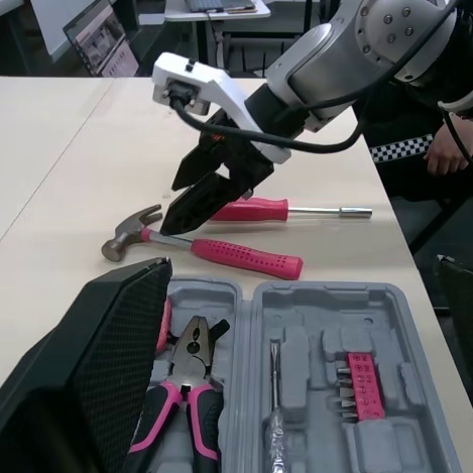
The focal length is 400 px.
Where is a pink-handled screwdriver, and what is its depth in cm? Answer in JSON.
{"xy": [285, 267], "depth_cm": 33.2}
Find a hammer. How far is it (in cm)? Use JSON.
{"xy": [132, 230], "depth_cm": 35.8}
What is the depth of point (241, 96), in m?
0.29
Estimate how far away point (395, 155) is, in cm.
93.6
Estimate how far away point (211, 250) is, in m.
0.35
